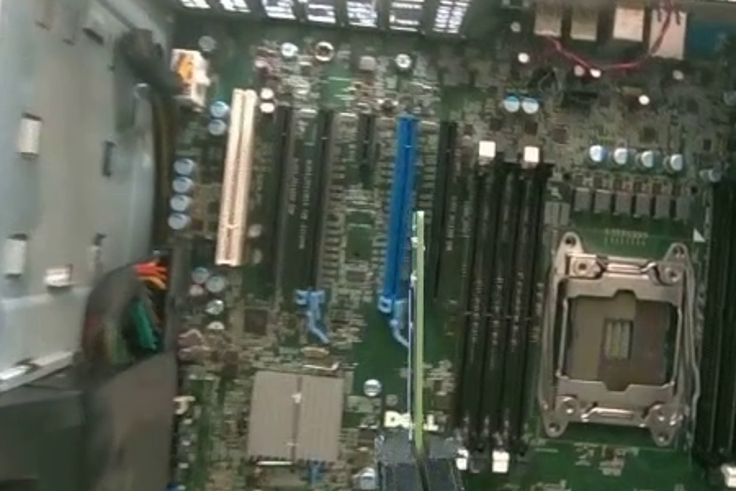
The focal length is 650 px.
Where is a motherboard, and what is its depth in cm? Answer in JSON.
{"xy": [560, 179], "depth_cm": 32.8}
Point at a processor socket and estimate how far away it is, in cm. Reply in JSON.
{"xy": [619, 318], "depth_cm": 32.3}
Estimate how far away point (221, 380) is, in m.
0.321
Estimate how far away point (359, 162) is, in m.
0.323
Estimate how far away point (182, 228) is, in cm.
31.9
